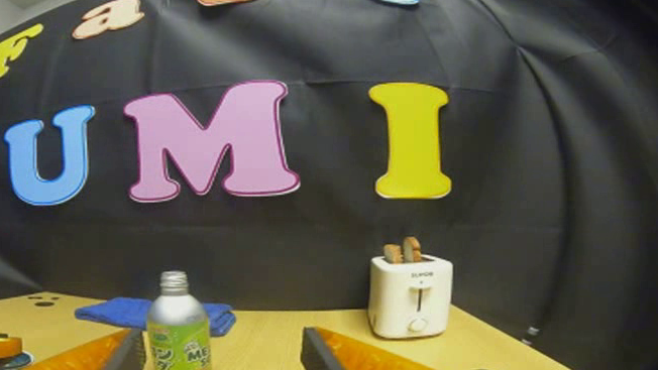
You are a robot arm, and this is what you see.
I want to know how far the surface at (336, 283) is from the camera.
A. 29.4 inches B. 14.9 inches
A.
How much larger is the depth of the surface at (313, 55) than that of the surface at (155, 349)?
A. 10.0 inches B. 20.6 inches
B.
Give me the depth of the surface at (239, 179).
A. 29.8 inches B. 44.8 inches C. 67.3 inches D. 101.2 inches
A.
